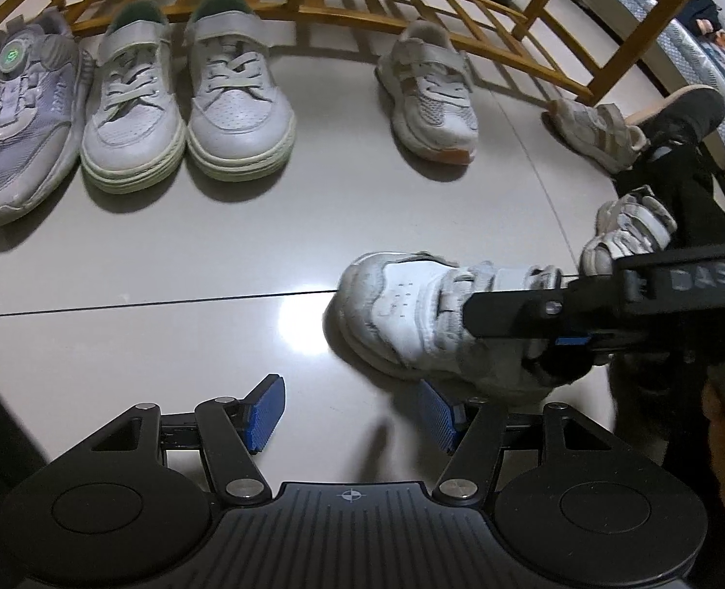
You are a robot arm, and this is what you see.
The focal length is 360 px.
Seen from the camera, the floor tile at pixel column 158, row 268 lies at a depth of 188 mm.
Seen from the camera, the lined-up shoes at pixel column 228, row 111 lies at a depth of 195 mm.
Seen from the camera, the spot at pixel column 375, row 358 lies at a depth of 193 mm.
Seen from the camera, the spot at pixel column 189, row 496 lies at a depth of 54 mm.
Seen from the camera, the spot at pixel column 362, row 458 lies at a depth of 182 mm.
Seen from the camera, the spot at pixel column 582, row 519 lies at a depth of 45 mm.
